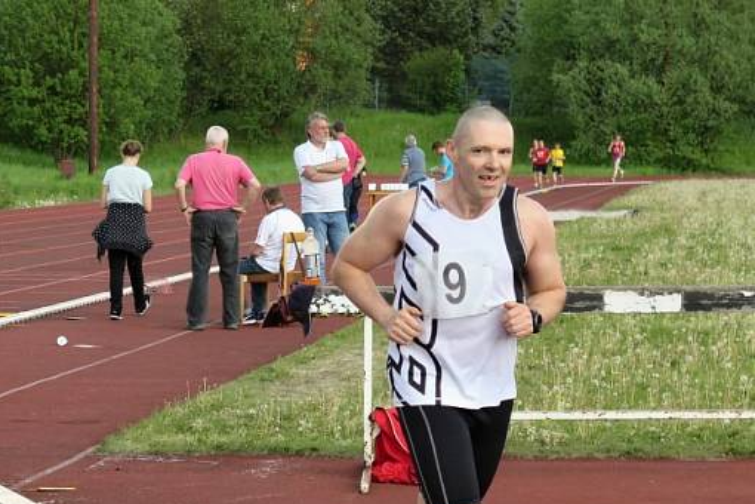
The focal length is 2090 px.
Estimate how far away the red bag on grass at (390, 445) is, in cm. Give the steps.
Endpoints: (391, 406), (393, 484)
True span ≈ 31.1 cm
Span in pixels = √((393 - 391)² + (484 - 406)²) = 78 px
Depth = focal length × true span / span in pixels = 2090 × 31.1 / 78 = 833.3 cm
